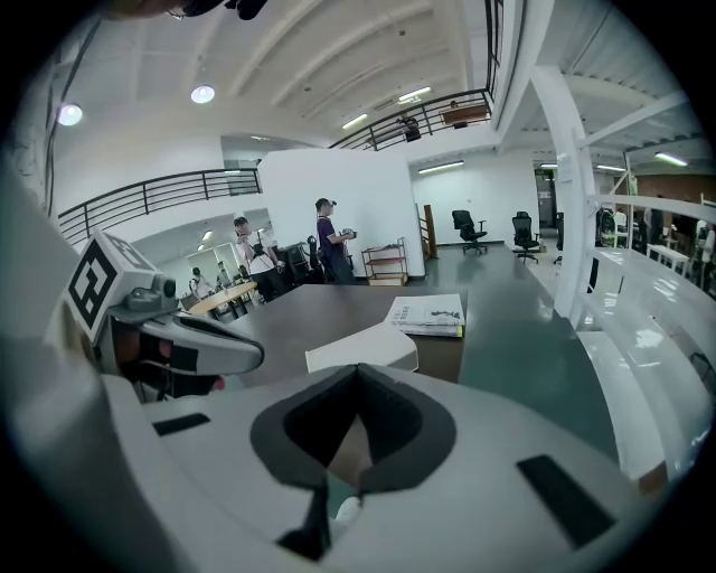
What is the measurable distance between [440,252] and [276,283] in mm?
3952

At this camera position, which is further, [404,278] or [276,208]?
[276,208]

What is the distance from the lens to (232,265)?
4.361m

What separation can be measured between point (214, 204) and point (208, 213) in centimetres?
27.5

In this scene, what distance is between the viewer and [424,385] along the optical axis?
0.073 meters

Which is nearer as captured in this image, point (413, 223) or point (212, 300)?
point (212, 300)

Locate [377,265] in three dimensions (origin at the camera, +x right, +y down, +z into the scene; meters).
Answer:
(0.326, -0.326, 3.010)

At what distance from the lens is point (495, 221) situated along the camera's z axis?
356.8 centimetres

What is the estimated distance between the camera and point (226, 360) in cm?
10.5

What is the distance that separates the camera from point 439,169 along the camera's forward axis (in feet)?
12.366

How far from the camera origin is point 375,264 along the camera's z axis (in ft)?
9.785

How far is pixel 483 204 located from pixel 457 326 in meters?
4.805

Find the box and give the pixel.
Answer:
(364, 347)

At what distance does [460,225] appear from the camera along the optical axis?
386.1cm

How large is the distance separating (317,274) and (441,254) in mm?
3037

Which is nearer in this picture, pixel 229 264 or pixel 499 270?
pixel 499 270

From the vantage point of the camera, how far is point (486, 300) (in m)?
1.788

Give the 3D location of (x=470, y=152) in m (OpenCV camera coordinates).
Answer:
(2.840, -3.361, 3.180)
